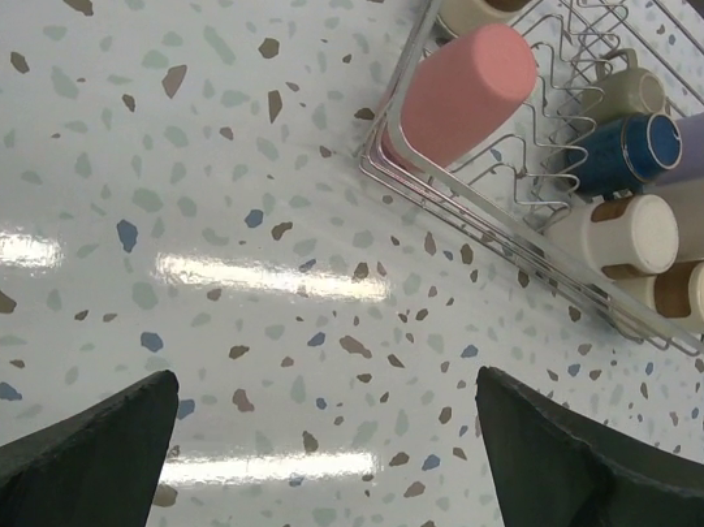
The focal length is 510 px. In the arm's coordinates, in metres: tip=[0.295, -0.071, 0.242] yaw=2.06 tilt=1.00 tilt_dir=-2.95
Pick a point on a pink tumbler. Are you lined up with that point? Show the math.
Pink tumbler: at (473, 83)
Spot straight below the gripper: (201, 353)
Error right in the image ≈ 0.138 m
Error up in the image ≈ 0.169 m
Image right, in the arm's axes = (cos(yaw), sin(yaw)) = (cos(2.06), sin(2.06)) = (-0.470, 0.883)
Image up, in the arm's axes = (-sin(yaw), cos(yaw)) = (-0.883, -0.470)
Move = error right · image right + error up · image up = 0.138 · (-0.470, 0.883) + 0.169 · (-0.883, -0.470) = (-0.214, 0.042) m
Target = tip + move = (0.295, -0.071) + (-0.214, 0.042) = (0.081, -0.029) m
Distance to move = √((-0.214)² + 0.042²) = 0.218 m
Lined up (within 0.02 m)? 0.218 ≥ 0.02, so no
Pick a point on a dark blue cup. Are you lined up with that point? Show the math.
Dark blue cup: at (635, 148)
Spot straight below the gripper: (201, 353)
Error right in the image ≈ 0.333 m
Error up in the image ≈ 0.172 m
Image right, in the arm's axes = (cos(yaw), sin(yaw)) = (cos(2.06), sin(2.06)) = (-0.470, 0.883)
Image up, in the arm's axes = (-sin(yaw), cos(yaw)) = (-0.883, -0.470)
Move = error right · image right + error up · image up = 0.333 · (-0.470, 0.883) + 0.172 · (-0.883, -0.470) = (-0.308, 0.213) m
Target = tip + move = (0.295, -0.071) + (-0.308, 0.213) = (-0.013, 0.142) m
Distance to move = √((-0.308)² + 0.213²) = 0.374 m
Lined up (within 0.02 m)? 0.374 ≥ 0.02, so no
